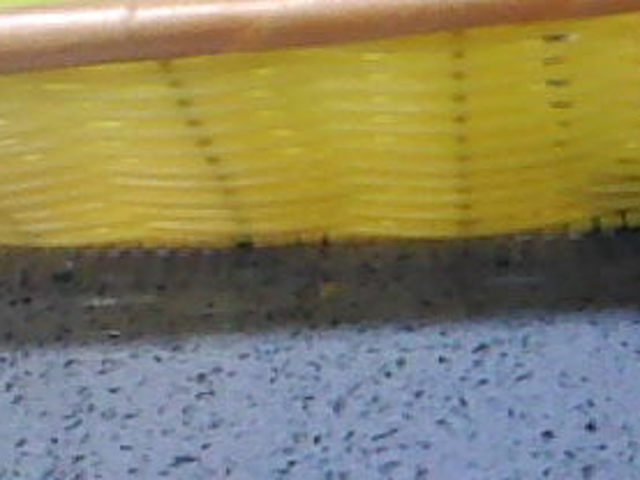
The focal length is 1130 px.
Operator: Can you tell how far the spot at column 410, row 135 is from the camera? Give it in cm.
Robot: Estimated at 19.2 centimetres.
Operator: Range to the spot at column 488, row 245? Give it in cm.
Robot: Somewhere near 23.0 centimetres.
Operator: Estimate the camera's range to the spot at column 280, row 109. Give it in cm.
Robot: Estimated at 18.6 centimetres.
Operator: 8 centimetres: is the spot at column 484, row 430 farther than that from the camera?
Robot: yes
